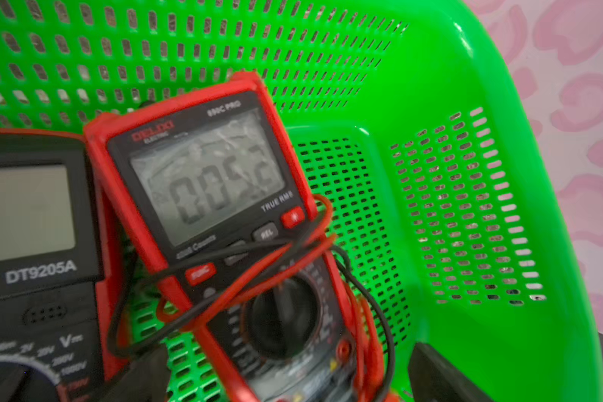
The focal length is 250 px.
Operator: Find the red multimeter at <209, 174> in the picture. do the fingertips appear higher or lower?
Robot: lower
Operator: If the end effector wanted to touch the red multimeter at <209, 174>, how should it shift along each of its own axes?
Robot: left 3.4 cm; up 5.3 cm; forward 4.1 cm
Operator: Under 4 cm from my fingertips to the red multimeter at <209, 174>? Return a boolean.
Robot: false
